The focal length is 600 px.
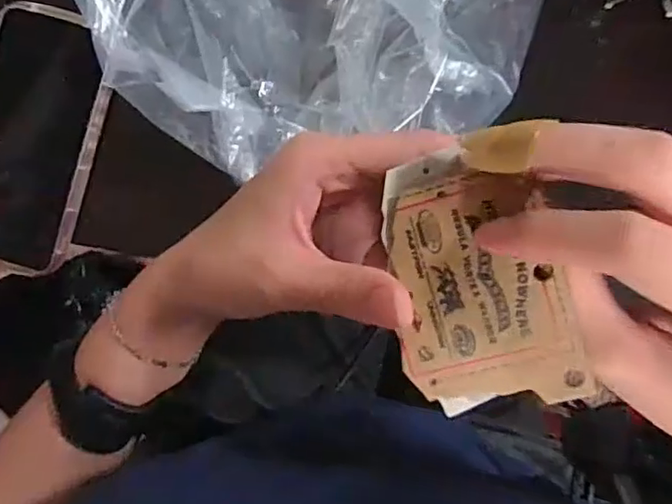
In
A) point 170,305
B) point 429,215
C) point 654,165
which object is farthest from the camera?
point 170,305

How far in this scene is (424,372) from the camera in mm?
201

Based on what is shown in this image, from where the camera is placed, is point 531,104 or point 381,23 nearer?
point 381,23

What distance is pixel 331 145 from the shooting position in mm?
211

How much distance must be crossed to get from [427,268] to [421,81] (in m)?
0.15

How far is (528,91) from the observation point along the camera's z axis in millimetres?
391

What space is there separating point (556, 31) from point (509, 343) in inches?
10.16

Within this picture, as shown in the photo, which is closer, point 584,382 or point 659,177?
point 659,177

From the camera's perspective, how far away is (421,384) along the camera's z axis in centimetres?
20.2

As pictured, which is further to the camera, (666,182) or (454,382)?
(454,382)

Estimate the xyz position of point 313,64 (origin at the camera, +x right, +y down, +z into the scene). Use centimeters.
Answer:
(-1.3, -11.0, 35.1)

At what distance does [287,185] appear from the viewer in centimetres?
21.7

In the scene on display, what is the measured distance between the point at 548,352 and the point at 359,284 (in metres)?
0.06

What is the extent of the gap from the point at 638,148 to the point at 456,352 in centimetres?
8.1

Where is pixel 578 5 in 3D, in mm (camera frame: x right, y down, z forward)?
(145, -148, 367)

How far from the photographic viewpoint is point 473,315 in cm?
19.5

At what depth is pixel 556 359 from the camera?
0.637 feet

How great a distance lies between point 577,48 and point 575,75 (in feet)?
0.05

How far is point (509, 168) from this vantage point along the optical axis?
0.564 feet

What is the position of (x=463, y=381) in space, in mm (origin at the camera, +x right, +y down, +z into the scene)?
(42, 43, 200)

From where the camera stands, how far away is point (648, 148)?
15.8cm

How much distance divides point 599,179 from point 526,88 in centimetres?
24.8

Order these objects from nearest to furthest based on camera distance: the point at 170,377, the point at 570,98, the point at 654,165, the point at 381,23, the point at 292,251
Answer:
1. the point at 654,165
2. the point at 292,251
3. the point at 170,377
4. the point at 381,23
5. the point at 570,98
